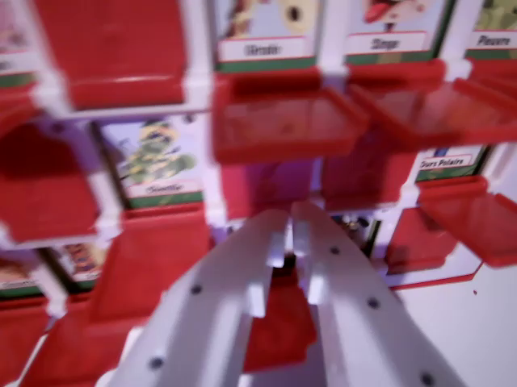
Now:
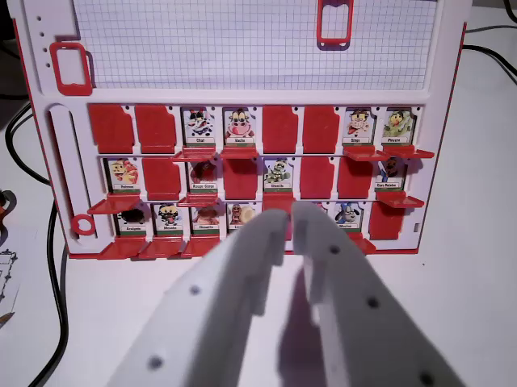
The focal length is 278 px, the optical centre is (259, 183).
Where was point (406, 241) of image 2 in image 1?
[458, 266]
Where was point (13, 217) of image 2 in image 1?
out of view
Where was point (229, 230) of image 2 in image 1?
[78, 284]
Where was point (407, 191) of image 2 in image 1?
[493, 179]
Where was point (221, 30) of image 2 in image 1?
out of view
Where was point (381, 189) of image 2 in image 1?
[429, 174]
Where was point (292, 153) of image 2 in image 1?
[177, 103]
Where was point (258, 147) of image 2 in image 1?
[45, 87]
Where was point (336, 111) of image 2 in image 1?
out of view
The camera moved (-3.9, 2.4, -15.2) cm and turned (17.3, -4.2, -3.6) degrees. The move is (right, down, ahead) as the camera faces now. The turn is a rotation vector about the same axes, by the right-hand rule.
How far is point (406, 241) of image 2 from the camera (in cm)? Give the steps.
Match in image 1: (458, 266)
Lens distortion: small
Corrected for the turn = (458, 266) rotated by (-17.3, 4.2, 3.6) degrees = (519, 397)
Parallax in y = 397 - 241 = 156 px
Pixels from centre = 397 - 183 = 214 px
Depth = (focal length * move down - pixels from centre * move ahead) / parallax = (278 * 2.4 - 214 * (-15.2)) / 156 = (667.2 - (-3252.8)) / 156 = 3920 / 156 = 25.1 cm
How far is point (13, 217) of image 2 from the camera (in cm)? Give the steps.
Match in image 1: out of view, so can't triangulate
Estimated depth: about 26.7 cm
